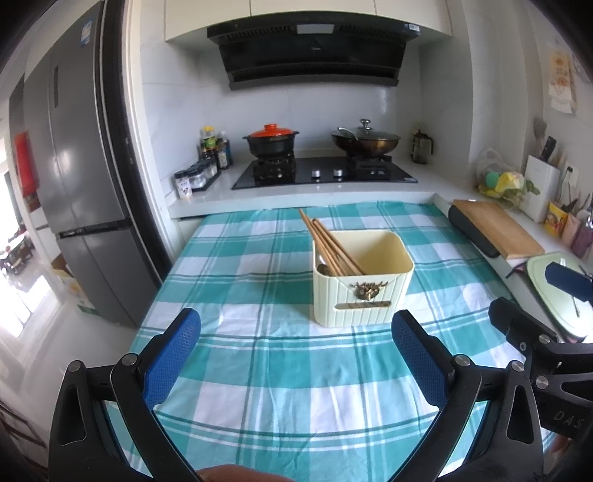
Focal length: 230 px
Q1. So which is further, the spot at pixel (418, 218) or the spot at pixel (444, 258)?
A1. The spot at pixel (418, 218).

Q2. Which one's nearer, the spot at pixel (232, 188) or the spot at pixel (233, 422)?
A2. The spot at pixel (233, 422).

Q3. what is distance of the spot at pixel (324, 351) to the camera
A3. About 35.1 cm.

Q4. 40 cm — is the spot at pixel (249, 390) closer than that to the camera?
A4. Yes.

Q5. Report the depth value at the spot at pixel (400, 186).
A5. About 78.9 cm.

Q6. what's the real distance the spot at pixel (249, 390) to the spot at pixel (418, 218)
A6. About 69.6 cm.

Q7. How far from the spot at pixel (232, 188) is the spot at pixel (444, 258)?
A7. About 76.5 cm.

